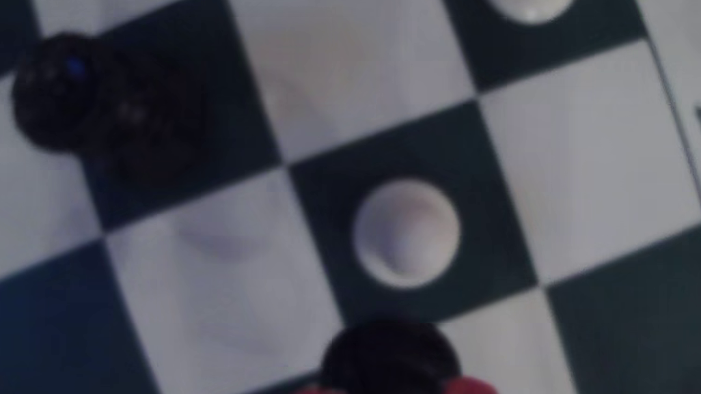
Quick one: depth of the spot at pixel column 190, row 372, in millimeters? I'd say 154 mm.
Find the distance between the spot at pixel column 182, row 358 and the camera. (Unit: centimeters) Maybe 15.4 cm.
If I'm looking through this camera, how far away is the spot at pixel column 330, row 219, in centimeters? It's roughly 15.4 cm from the lens.
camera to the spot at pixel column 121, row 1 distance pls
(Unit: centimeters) It's roughly 15.3 cm from the lens.
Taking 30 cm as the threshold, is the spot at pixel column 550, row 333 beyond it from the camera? no
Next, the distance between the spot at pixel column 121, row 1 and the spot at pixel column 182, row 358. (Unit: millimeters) Straight line: 69 mm.
